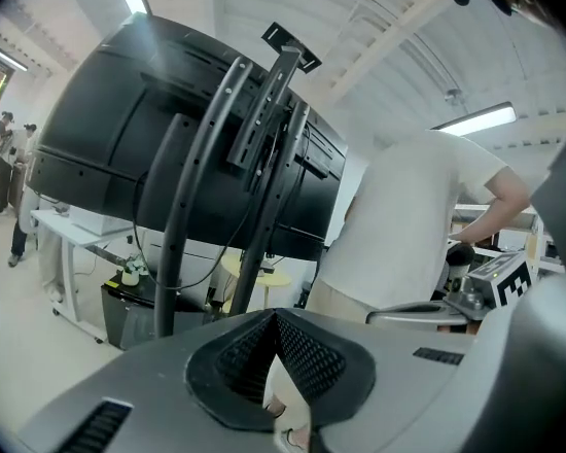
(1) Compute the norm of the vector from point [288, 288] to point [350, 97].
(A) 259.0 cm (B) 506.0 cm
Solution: A
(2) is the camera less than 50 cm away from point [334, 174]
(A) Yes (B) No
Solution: B
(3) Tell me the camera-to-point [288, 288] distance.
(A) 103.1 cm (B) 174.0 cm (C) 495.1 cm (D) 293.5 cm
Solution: B
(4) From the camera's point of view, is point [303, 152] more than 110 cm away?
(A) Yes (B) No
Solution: B
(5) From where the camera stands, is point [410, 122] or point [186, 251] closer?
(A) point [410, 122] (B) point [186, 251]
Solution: B
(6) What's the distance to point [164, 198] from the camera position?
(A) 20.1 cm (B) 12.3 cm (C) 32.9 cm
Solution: C
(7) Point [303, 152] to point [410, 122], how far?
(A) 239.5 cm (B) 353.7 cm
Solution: A
